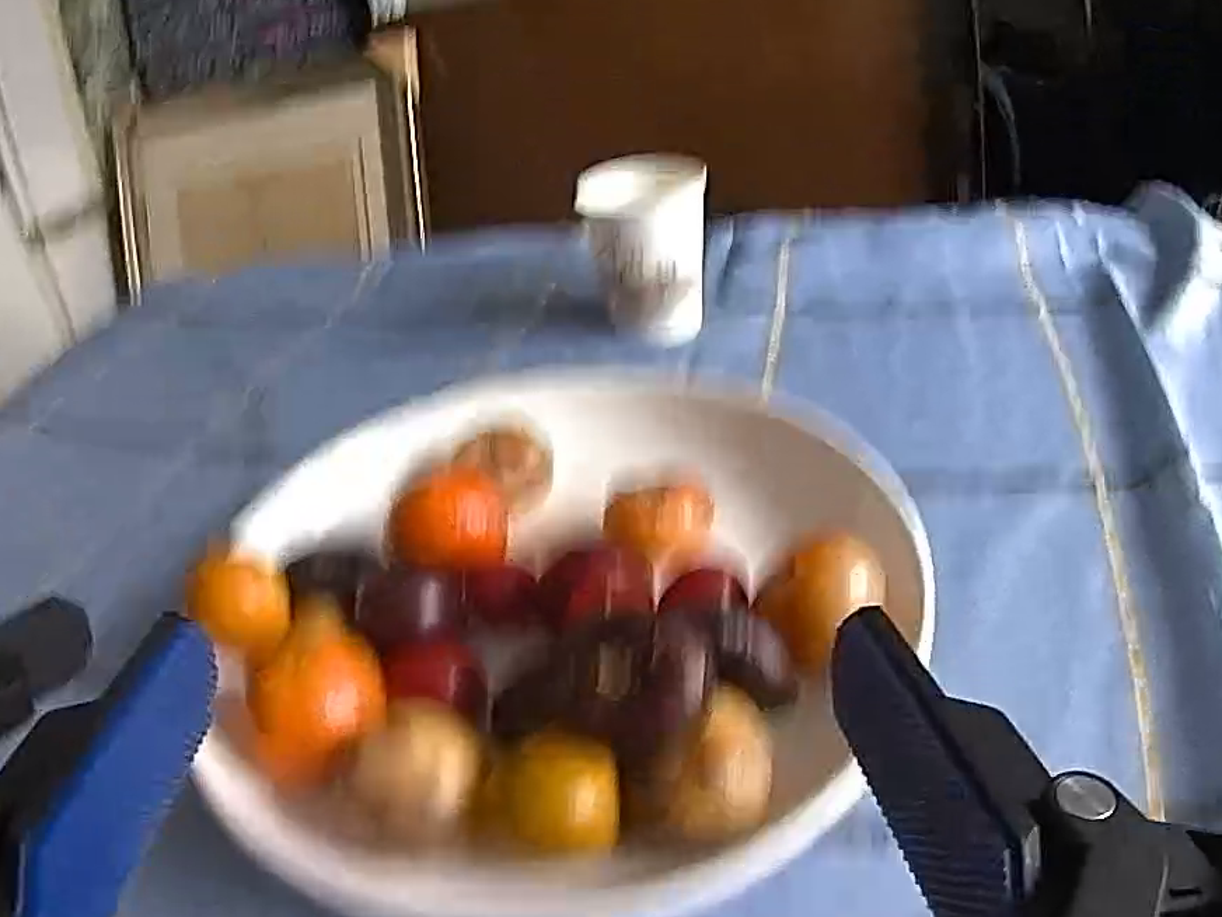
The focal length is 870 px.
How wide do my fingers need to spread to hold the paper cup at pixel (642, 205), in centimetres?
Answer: About 6.3 centimetres
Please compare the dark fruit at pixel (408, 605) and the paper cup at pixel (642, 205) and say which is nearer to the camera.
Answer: The dark fruit
